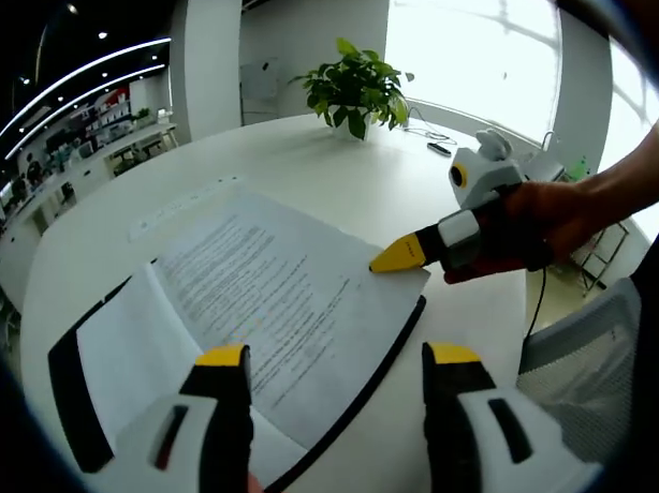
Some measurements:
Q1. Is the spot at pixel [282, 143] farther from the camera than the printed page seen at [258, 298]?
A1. Yes

